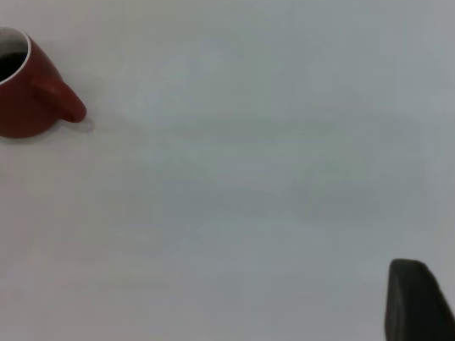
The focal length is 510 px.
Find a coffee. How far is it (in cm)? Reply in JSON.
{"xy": [12, 61], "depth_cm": 51.9}
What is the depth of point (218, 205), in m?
0.514
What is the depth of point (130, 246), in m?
0.493
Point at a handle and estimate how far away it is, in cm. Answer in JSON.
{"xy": [52, 90], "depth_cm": 49.0}
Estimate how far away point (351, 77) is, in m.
0.593
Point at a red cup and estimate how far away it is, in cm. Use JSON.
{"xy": [36, 98], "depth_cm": 49.7}
